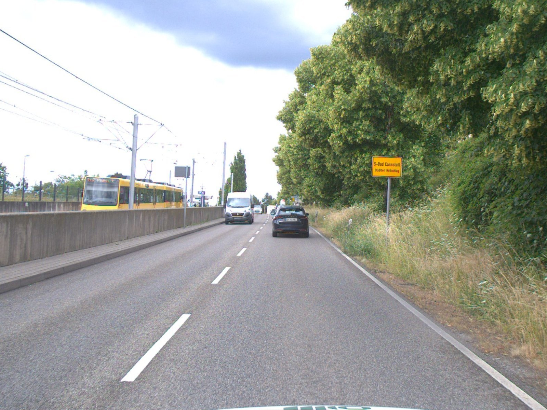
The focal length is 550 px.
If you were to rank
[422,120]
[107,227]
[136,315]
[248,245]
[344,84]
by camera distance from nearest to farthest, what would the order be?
[136,315] < [422,120] < [107,227] < [248,245] < [344,84]

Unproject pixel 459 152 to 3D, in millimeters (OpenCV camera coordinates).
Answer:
(5502, -1480, 16107)

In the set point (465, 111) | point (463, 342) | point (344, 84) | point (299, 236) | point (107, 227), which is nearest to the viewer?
point (463, 342)

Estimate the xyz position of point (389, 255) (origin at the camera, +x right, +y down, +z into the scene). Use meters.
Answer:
(3.36, 1.38, 15.82)

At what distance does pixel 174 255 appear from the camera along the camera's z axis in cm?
1695

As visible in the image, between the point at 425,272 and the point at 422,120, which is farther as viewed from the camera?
the point at 425,272

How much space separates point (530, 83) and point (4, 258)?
405 inches

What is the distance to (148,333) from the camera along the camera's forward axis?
22.1 ft

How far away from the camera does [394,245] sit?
1570 centimetres

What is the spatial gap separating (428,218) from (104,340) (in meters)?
14.0

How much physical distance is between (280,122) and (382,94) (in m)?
20.0

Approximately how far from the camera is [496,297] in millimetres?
7720

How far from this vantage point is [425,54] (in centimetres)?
899

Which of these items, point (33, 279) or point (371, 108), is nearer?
point (33, 279)

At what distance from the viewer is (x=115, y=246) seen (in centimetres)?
1792

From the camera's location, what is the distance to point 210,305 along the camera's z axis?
27.9 feet

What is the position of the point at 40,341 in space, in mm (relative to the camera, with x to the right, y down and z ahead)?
(-2568, 1434, 6218)

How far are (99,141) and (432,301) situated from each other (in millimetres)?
33038

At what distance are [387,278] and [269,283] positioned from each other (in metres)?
2.70

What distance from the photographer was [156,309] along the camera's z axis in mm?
8231

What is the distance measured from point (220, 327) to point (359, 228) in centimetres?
1543

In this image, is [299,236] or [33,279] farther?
[299,236]

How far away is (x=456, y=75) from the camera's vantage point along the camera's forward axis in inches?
316
